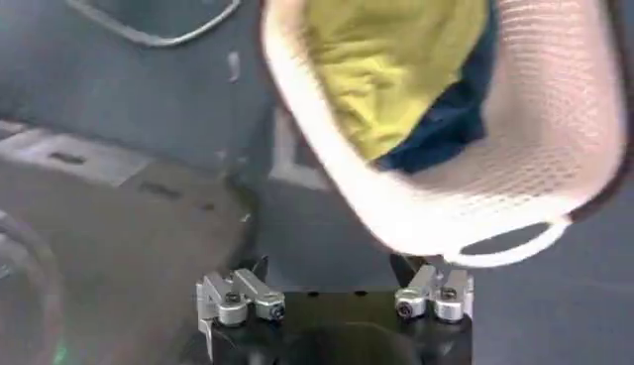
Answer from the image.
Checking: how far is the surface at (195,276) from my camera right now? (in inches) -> 19.7 in
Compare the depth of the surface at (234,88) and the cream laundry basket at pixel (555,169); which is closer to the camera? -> The cream laundry basket at pixel (555,169)
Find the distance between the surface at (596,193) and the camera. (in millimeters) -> 344 mm
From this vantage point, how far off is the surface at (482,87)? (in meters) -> 0.461 m
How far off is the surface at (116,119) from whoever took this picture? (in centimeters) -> 68.6 cm
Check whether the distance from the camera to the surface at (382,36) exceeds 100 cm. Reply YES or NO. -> NO
